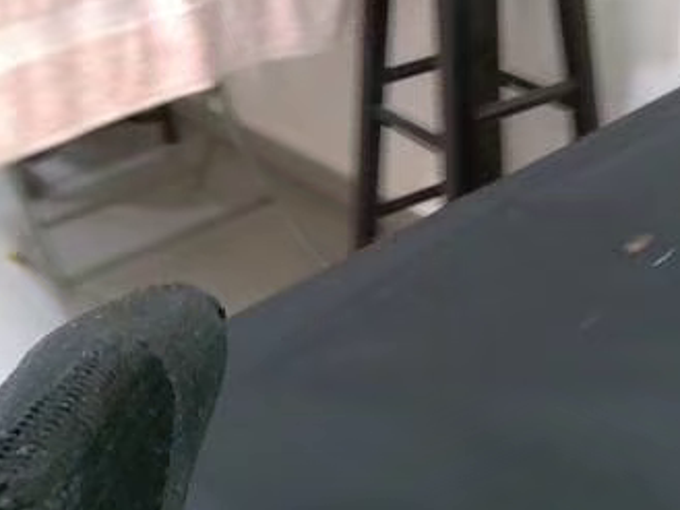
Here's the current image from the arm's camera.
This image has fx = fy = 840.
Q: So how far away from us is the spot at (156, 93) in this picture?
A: approximately 98.4 cm
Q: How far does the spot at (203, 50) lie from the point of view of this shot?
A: approximately 99.9 cm
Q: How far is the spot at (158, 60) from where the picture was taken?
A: approximately 97.1 cm
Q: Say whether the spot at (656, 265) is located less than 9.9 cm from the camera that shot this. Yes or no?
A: no
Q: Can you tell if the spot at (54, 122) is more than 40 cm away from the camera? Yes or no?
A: yes
